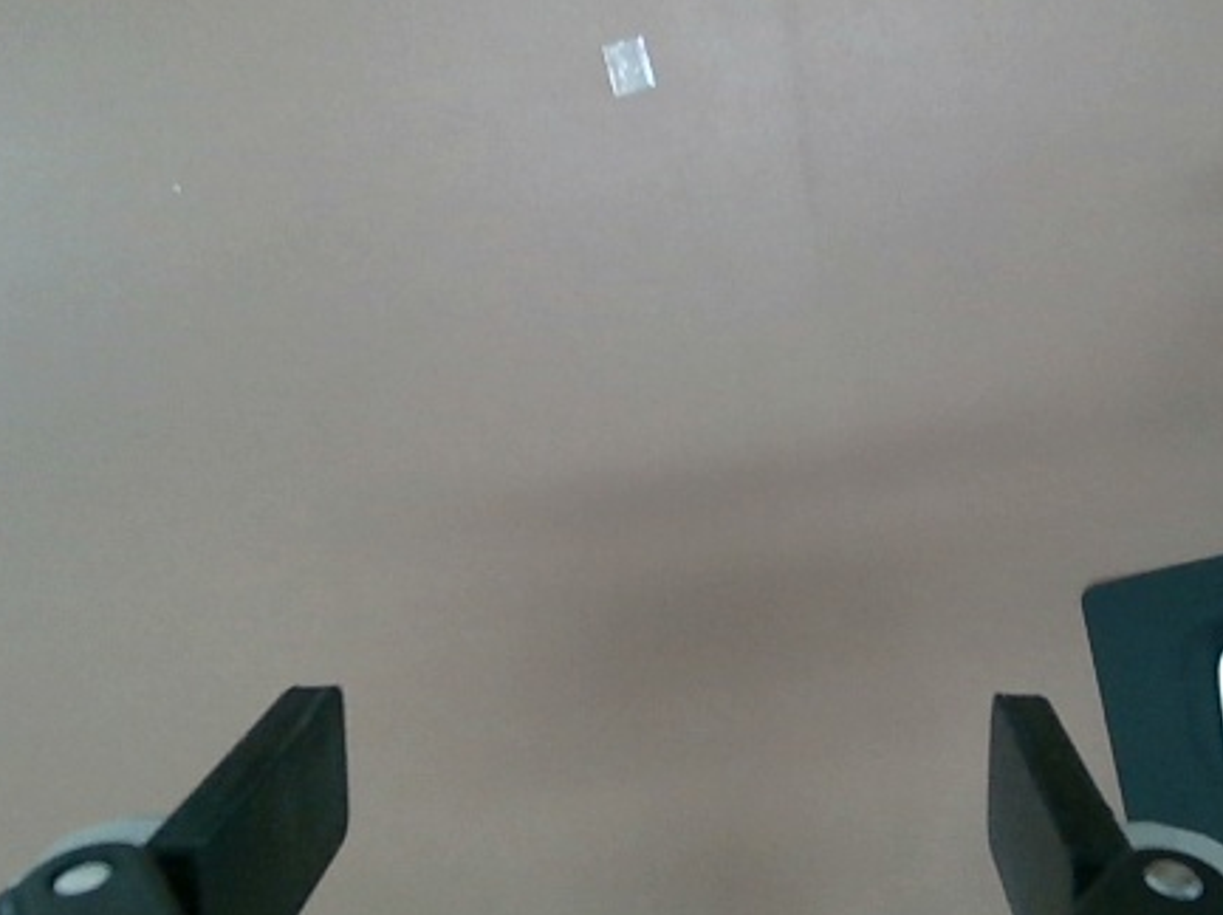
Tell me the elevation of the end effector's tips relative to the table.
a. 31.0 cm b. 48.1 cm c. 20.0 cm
b
